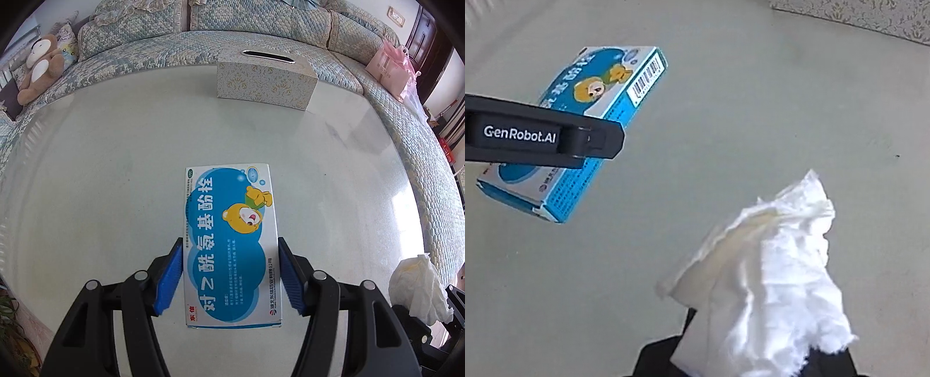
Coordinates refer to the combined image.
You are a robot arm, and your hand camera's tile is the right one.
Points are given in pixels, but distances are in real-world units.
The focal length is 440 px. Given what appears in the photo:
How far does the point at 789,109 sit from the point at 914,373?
0.221m

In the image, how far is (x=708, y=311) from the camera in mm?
86

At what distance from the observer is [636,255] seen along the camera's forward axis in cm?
28.5

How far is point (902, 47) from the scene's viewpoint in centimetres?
36.4

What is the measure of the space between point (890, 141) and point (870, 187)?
0.047 metres

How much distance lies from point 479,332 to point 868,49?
1.338 ft

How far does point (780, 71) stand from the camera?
1.224ft

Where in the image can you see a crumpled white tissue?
(767, 307)

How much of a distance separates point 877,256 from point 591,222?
0.199 meters

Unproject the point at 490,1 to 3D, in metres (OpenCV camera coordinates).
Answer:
(-0.408, -0.361, 0.716)

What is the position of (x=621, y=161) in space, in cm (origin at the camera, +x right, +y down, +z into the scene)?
(-6.1, -2.2, 34.4)

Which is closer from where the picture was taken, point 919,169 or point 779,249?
point 779,249

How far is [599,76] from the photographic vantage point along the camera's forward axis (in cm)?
23.1

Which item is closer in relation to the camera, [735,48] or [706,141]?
[706,141]

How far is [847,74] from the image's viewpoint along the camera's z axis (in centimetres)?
35.4

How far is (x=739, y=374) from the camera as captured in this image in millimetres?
76

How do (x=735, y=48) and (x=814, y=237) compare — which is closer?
(x=814, y=237)

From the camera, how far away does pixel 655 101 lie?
15.10 inches
